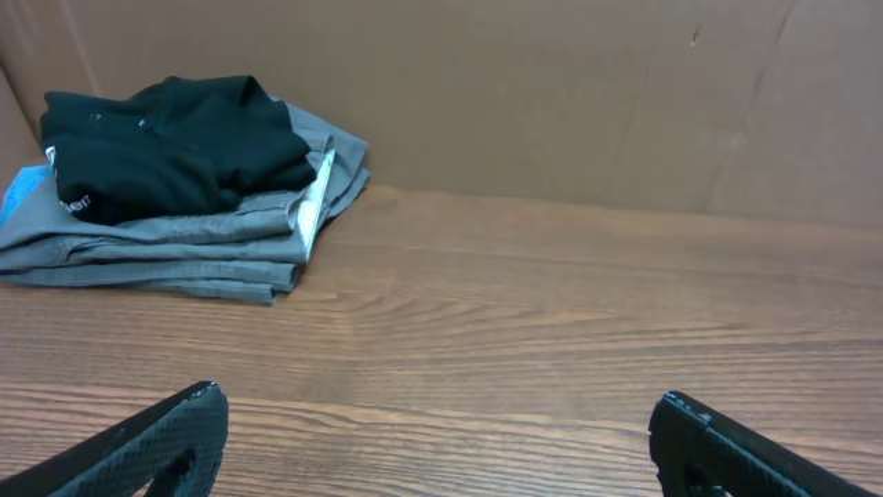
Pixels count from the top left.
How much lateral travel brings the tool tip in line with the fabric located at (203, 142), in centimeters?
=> 22.3 centimeters to the left
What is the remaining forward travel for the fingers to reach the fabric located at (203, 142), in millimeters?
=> 344 millimeters
